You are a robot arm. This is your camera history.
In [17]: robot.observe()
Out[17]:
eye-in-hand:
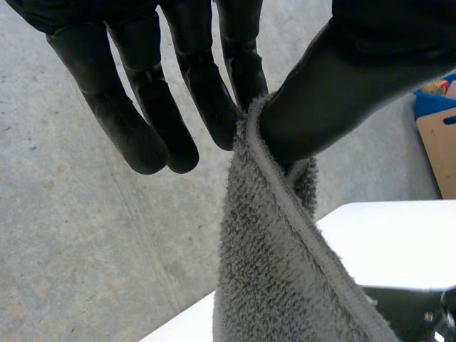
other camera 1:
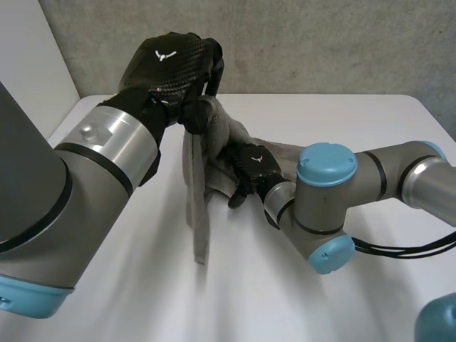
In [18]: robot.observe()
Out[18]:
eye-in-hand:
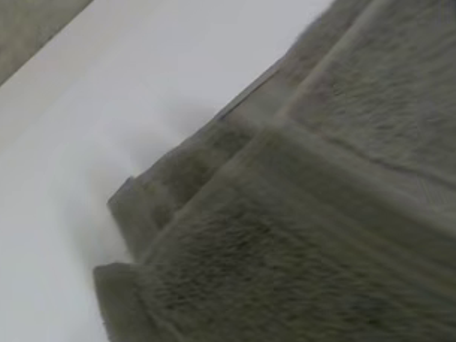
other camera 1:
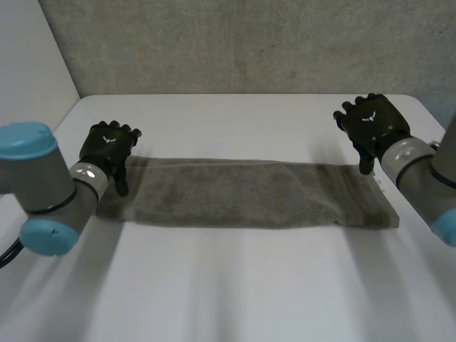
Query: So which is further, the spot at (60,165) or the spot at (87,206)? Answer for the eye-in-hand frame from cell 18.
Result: My answer is the spot at (60,165).
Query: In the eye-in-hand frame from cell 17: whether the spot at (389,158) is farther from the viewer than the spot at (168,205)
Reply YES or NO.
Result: YES
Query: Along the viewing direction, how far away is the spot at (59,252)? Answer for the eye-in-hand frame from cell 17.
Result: It's roughly 59.1 cm from the lens.
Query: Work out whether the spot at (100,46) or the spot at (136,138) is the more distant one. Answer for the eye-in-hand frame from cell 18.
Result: The spot at (100,46) is farther.
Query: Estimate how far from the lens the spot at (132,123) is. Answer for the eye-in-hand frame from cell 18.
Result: Around 34.5 cm.
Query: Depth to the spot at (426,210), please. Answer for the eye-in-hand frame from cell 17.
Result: Somewhere near 67.7 cm.
